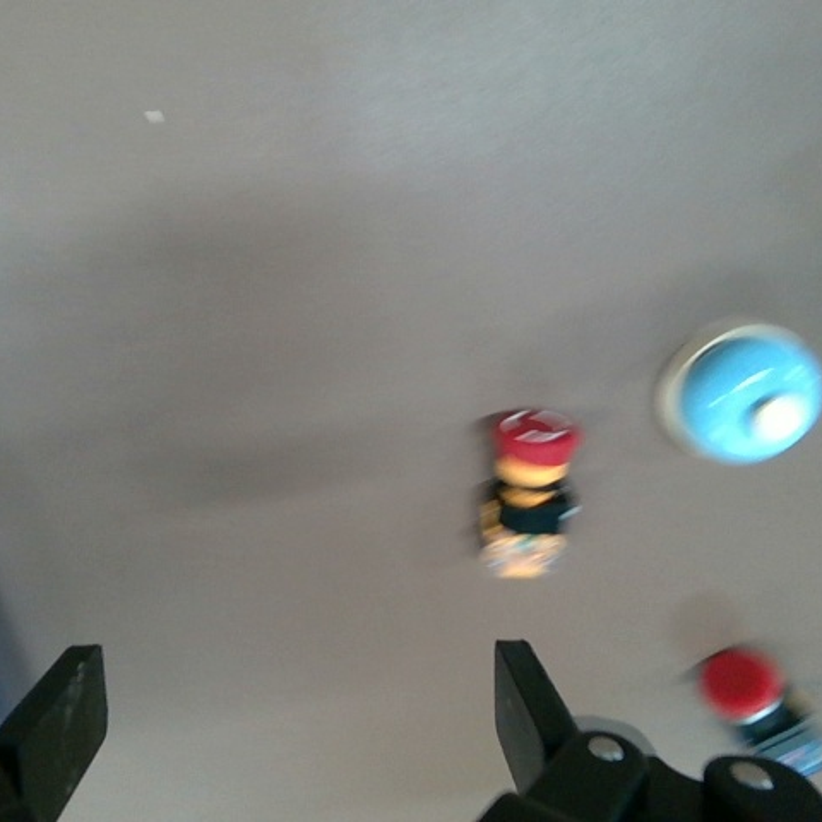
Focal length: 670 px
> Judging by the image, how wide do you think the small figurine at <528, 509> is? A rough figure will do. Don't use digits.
four centimetres
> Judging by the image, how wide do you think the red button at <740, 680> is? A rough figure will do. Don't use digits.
four centimetres
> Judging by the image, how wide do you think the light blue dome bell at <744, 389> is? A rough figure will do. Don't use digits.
seven centimetres
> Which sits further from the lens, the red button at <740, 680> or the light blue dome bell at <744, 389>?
the red button
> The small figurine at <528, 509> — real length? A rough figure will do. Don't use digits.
eight centimetres
